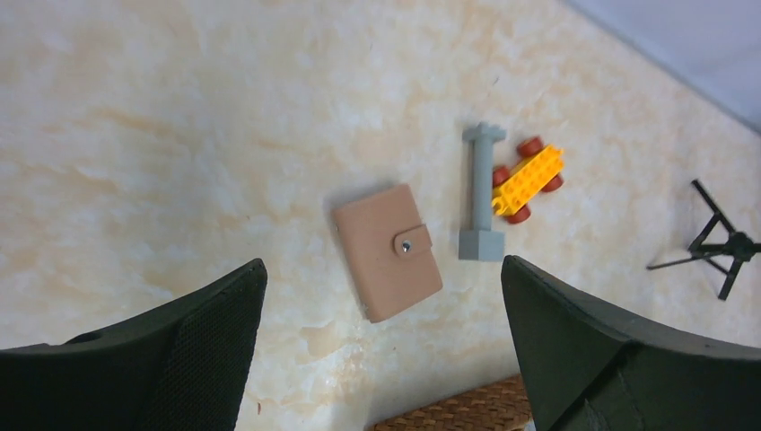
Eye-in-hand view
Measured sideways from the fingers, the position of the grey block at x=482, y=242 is 9.1 cm right.
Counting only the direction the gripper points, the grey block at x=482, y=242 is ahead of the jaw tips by 13.8 cm.
